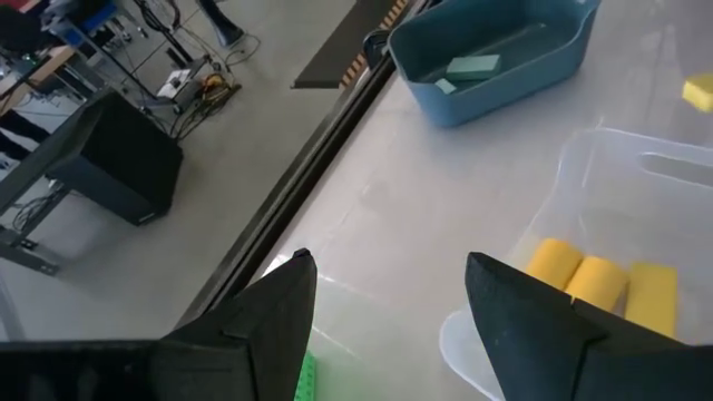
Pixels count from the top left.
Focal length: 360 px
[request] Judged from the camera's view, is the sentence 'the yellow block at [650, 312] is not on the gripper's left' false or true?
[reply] true
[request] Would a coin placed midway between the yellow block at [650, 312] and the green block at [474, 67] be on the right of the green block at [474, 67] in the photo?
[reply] yes
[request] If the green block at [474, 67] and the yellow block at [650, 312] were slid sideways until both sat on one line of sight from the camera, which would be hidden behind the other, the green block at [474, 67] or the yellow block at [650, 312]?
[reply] the green block
